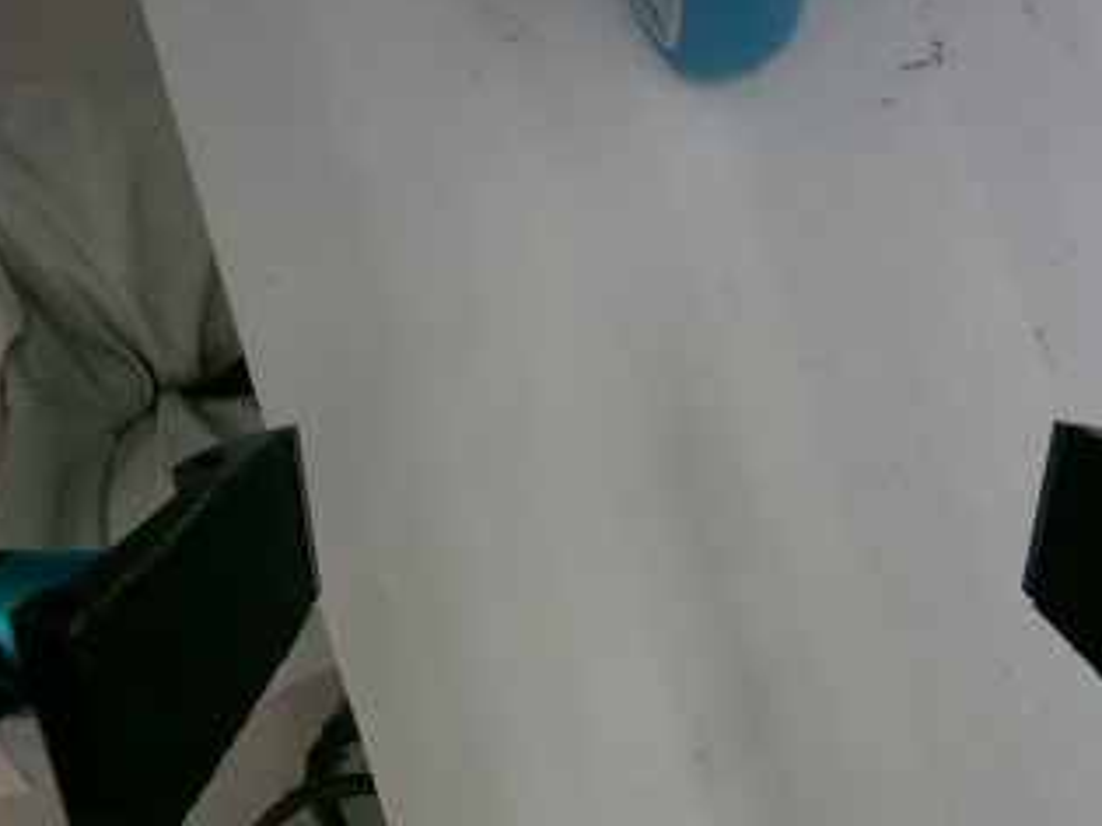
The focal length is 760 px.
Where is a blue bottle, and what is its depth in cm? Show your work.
Position in the image: (718, 29)
Endpoints: (648, 33), (792, 33)
Span in pixels = 792 - 648 = 144 px
Real span ≈ 4.4 cm
Depth = focal length * real span / span in pixels = 760 * 4.4 / 144 = 23.2 cm
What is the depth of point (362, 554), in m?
0.25
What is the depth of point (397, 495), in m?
0.25
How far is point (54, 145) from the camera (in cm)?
39.5
